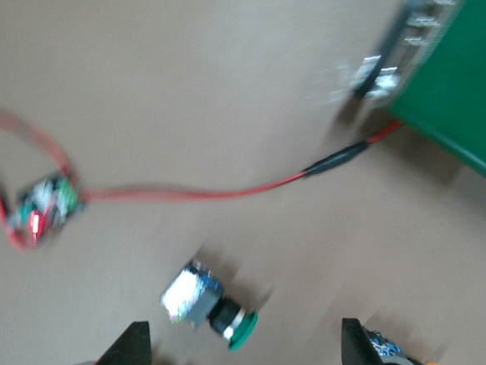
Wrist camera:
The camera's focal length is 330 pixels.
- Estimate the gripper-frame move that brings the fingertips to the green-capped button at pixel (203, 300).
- Left by 4.3 centimeters / down by 2.5 centimeters / forward by 9.8 centimeters
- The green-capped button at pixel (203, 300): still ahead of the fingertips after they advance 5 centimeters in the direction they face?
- Yes
